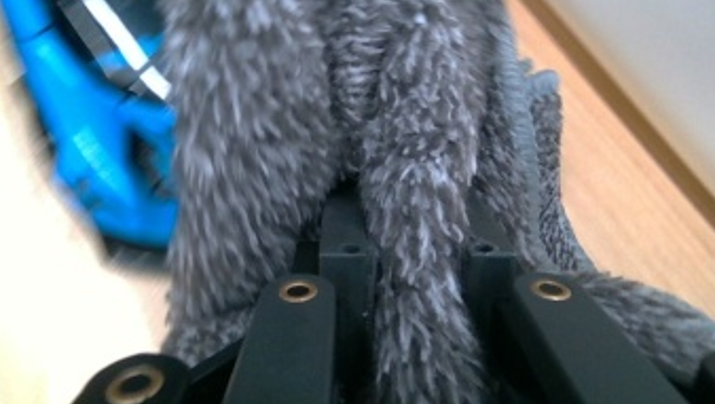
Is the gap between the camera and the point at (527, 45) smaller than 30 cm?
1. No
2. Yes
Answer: 2.
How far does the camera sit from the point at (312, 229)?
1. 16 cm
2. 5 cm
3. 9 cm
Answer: 3.
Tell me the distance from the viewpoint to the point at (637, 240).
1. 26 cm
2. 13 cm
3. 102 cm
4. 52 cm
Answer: 2.
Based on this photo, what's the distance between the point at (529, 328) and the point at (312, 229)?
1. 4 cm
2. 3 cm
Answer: 1.
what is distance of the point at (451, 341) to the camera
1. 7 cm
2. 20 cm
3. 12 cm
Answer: 1.
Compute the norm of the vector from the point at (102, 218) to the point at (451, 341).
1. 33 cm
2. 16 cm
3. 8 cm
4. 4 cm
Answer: 3.
